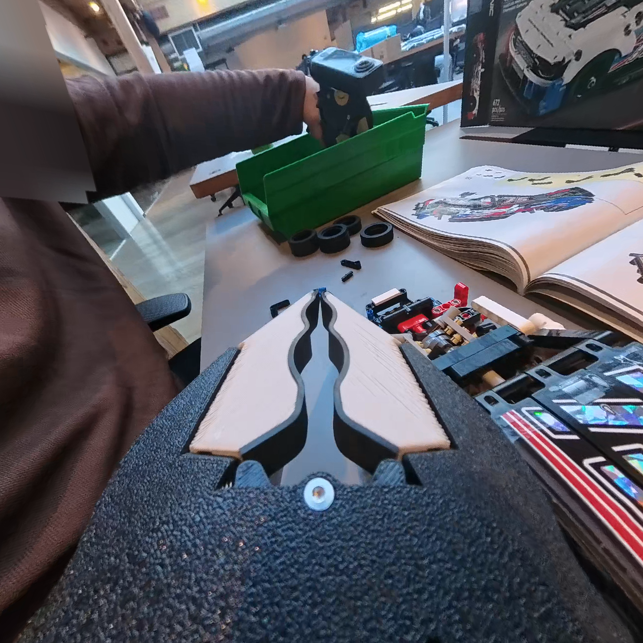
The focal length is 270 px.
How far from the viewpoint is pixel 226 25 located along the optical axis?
4.881 metres

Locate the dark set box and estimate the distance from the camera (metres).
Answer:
(553, 62), 0.436 metres

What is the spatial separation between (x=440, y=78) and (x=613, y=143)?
12.543ft

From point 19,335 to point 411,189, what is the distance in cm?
50.8

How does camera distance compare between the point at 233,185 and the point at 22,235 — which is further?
the point at 233,185

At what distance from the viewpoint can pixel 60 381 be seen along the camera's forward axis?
0.708 ft

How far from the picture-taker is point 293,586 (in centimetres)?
4.1

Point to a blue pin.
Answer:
(320,289)

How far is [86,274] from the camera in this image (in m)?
0.295

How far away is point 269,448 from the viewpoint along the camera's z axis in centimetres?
6.6

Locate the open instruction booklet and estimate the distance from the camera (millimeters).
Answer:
(515, 215), 263 millimeters

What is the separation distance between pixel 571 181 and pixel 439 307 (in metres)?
0.254

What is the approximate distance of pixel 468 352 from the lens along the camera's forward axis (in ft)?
0.465

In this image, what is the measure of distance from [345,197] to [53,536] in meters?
0.476

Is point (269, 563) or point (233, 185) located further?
point (233, 185)

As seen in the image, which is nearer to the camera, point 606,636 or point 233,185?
point 606,636

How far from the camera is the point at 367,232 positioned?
0.366 m

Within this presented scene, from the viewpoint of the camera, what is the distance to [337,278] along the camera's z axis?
32.2 centimetres

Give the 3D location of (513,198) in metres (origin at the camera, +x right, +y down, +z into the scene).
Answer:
(0.220, -0.140, 0.308)

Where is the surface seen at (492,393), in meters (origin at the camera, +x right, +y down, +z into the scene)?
(0.068, 0.029, 0.107)
